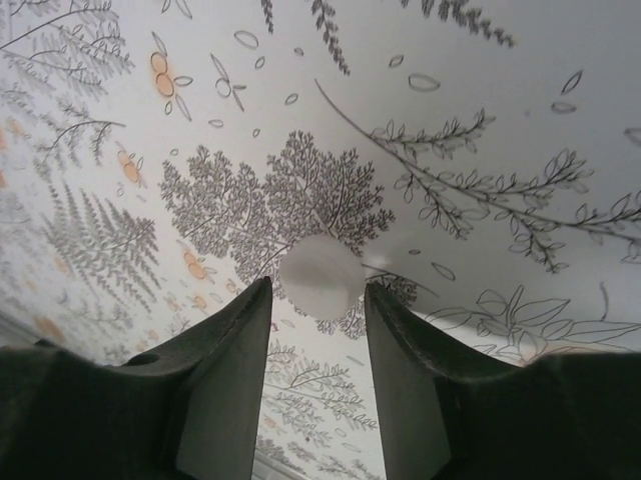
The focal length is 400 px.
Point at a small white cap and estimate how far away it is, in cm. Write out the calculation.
Pixel: (322, 274)
Endpoints: (291, 249), (352, 305)
Size in the image = √((352 − 291)² + (305 − 249)²) = 83 px
Actual size ≈ 3.3 cm
Depth = focal length × actual size ÷ size in the image = 400 × 3.3 ÷ 83 = 15.9 cm
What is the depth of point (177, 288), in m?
0.232
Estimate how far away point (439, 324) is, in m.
0.141
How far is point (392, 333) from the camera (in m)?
0.094
